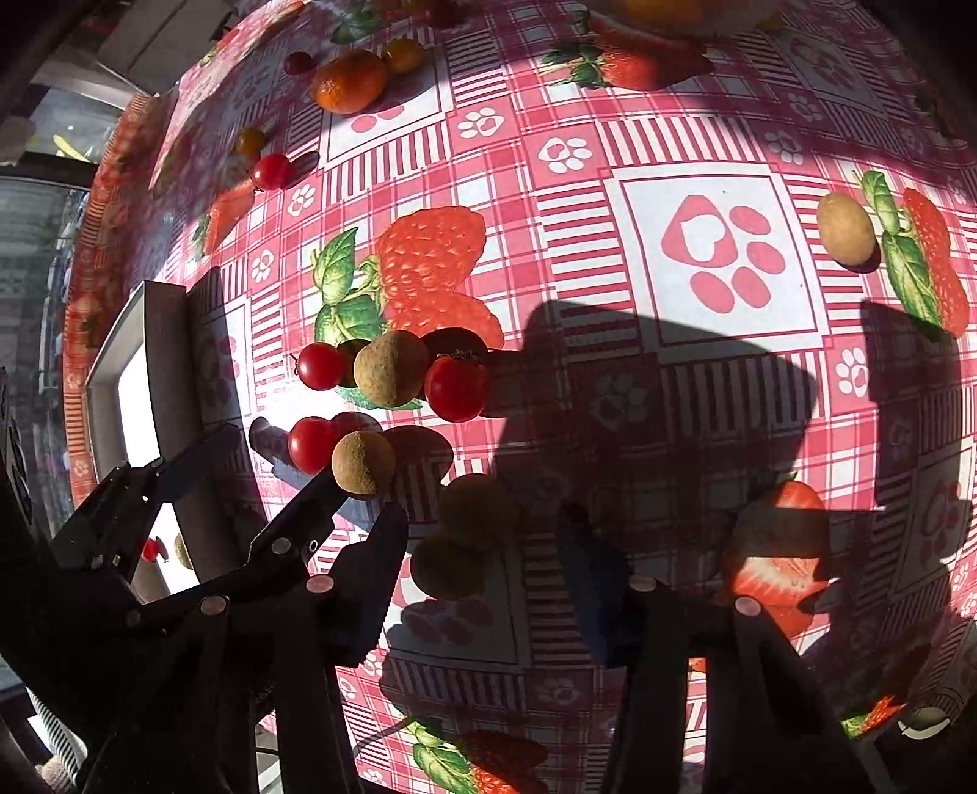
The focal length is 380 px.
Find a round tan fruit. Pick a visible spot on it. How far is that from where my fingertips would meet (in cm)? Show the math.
Where the fingertips would meet: at (482, 520), depth ≈ 12.9 cm
Round tan fruit: at (391, 365), depth ≈ 11.5 cm
Ahead = object depth - fingertip depth = 11.5 - 12.9 = -1.4 cm
Right of the fingertips ≈ -2.9 cm
Down from the fingertips ≈ -5.3 cm
Total distance = √(ahead² + right² + down²) = √((-1.4)² + (-2.9)² + (-5.3)²) = 6.2 cm
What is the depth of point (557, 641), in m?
0.13
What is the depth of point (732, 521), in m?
0.10
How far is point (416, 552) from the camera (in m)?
0.12
